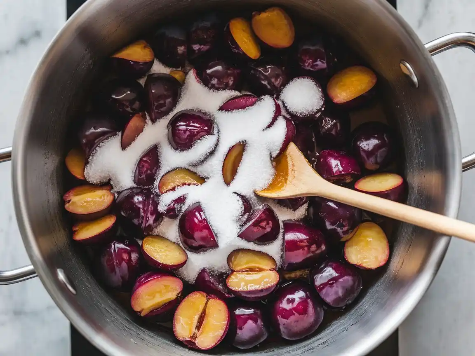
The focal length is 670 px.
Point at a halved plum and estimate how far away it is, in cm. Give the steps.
Position in the image: (201, 321)
Endpoints: (187, 345), (215, 296)
Size in pixels = √((215 - 187)² + (345 - 296)²) = 56 px
True size ≈ 3.9 cm
Depth = focal length × true size / size in pixels = 670 × 3.9 / 56 = 46.7 cm
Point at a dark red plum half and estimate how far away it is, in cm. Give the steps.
Position in the image: (295, 311)
Endpoints: (293, 339), (298, 280)
Size in pixels = √((298 - 293)² + (339 - 280)²) = 59 px
True size ≈ 4.0 cm
Depth = focal length × true size / size in pixels = 670 × 4.0 / 59 = 45.4 cm
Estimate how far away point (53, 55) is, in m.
0.427
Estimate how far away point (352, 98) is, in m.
0.481
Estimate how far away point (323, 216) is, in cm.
47.1
